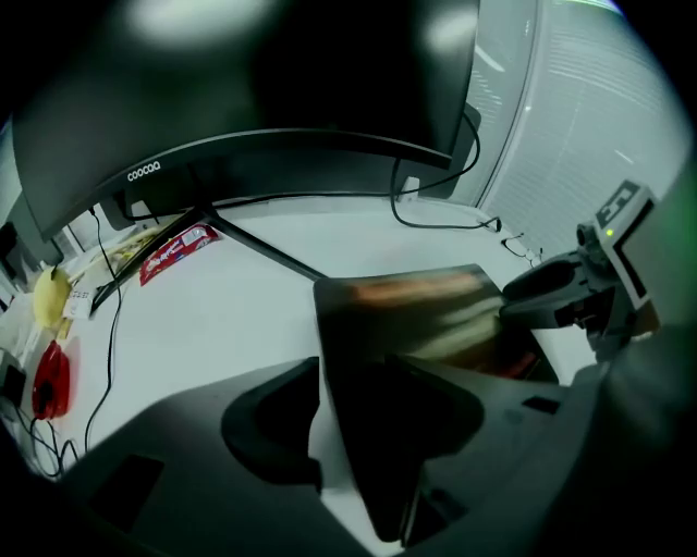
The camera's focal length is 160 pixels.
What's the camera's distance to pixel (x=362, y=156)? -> roughly 25.7 centimeters
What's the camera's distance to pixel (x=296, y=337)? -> roughly 11.8 centimeters
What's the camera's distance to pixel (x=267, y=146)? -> roughly 10.2 centimeters
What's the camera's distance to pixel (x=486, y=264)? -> roughly 22.6 centimeters
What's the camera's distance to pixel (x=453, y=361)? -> roughly 12.3 centimeters
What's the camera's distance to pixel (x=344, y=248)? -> roughly 19.8 centimeters
